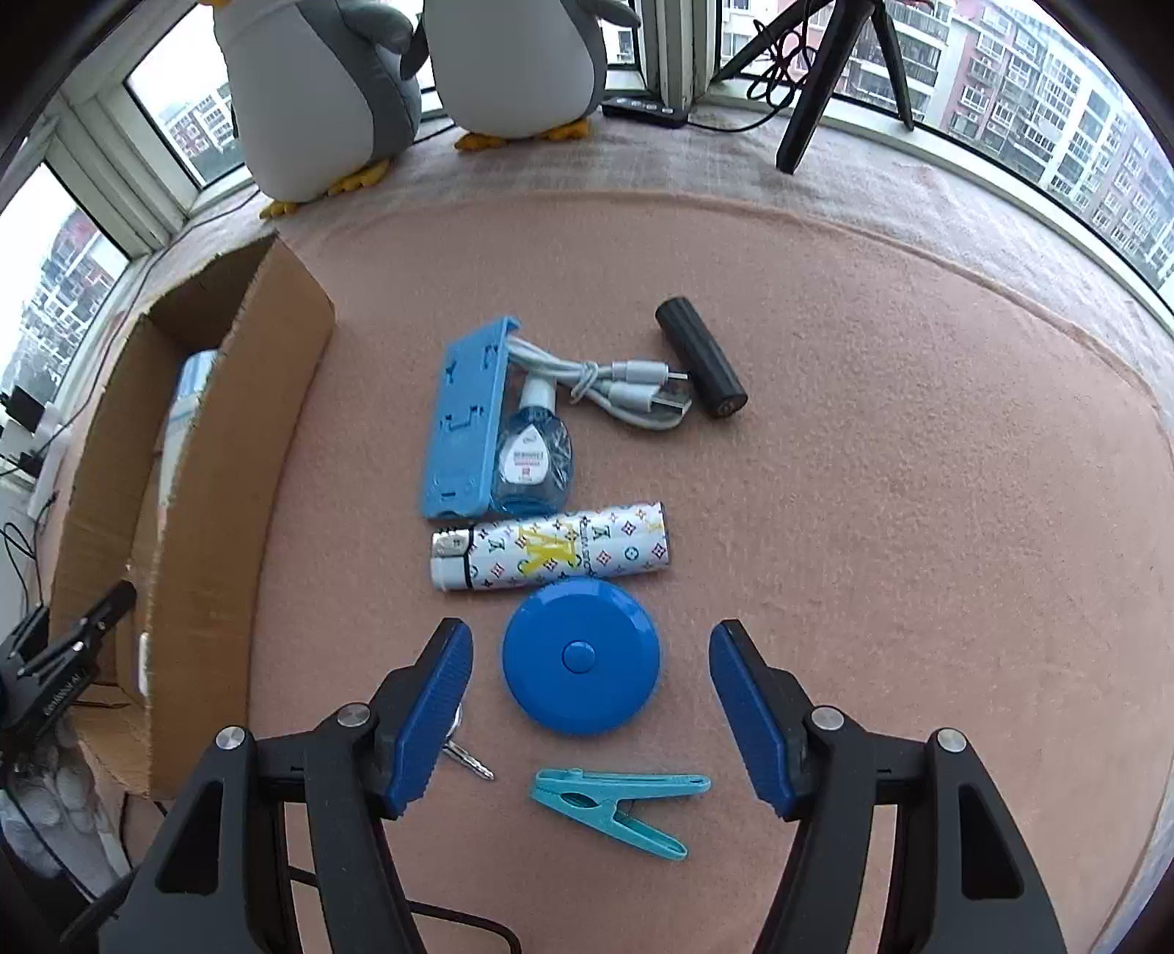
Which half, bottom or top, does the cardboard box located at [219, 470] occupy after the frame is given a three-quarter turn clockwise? bottom
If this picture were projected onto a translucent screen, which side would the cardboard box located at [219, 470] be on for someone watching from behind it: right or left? right
